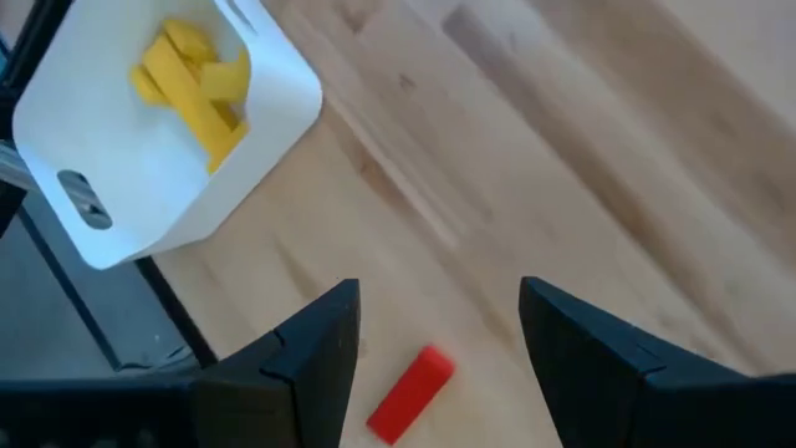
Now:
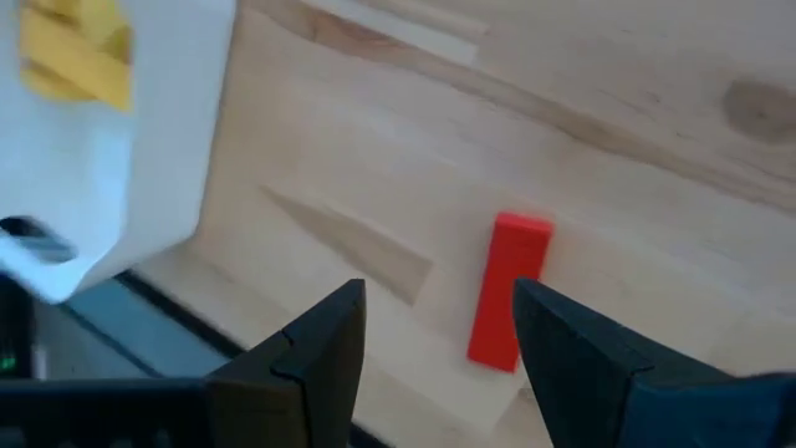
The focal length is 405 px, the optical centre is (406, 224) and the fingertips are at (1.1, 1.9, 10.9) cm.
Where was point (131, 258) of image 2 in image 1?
[159, 250]
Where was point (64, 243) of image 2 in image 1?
[95, 204]
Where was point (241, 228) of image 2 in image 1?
[245, 255]
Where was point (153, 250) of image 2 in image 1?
[175, 247]
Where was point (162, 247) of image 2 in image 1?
[181, 243]
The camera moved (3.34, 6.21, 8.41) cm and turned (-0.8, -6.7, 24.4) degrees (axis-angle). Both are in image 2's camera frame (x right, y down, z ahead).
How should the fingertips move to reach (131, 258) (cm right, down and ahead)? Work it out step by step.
Match in image 1: (159, 250)
Lens distortion: small
With the camera's turn undone = (159, 250) rotated by (0.8, 6.7, -24.4) degrees = (248, 327)
Parallax in x = 248 − 131 = 117 px
Pixels from centre = 248 − 406 = -158 px
Depth = (focal length × move right − pixels from centre × move ahead) / parallax = (405 × 3.34 − (-158) × 8.41) / 117 = (1352.7 − (-1328.78)) / 117 = 2681.48 / 117 = 22.9 cm
Right of the camera ≈ -15.8 cm
Down from the camera ≈ 1.9 cm
Offset = (right, down, depth) − fingertips = (-15.8, 1.9, 22.9) − (1.1, 1.9, 10.9) = (-16.9, 0.0, 12.0) cm
Is that point where the fingertips would close? no
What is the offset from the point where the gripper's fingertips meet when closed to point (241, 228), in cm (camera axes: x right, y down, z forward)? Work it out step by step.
Match in image 1: (245, 255)
Lens distortion: small
With the camera's turn undone = (245, 255) rotated by (0.8, 6.7, -24.4) degrees = (321, 300)
Parallax in x = 321 − 241 = 80 px
Pixels from centre = 321 − 406 = -85 px
Depth = (focal length × move right − pixels from centre × move ahead) / parallax = (405 × 3.34 − (-85) × 8.41) / 80 = (1352.7 − (-714.85)) / 80 = 2067.55 / 80 = 25.8 cm
Right of the camera = (x − centre x) × depth / focal length = (241 − 406) × 25.8 / 405 = -10.5 cm
Down from the camera = (y − centre y) × depth / focal length = (228 − 224) × 25.8 / 405 = 0.3 cm
Offset = (right, down, depth) − fingertips = (-10.5, 0.3, 25.8) − (1.1, 1.9, 10.9) = (-11.6, -1.6, 14.9) cm
Is that point where the fingertips would close? no
